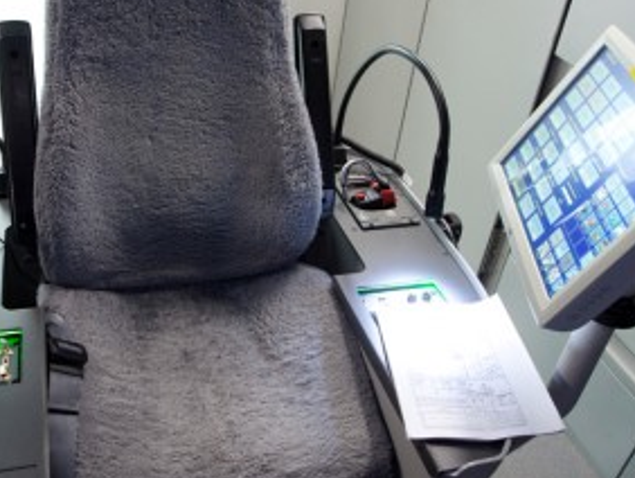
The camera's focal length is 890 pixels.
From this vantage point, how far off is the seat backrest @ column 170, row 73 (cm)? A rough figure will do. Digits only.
156
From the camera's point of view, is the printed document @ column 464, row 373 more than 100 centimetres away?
yes
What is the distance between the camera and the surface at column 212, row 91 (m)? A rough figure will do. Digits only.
1.58
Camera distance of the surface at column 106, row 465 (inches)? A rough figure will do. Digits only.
51
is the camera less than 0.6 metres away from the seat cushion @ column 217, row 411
no
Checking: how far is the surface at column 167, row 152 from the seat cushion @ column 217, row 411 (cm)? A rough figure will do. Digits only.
48
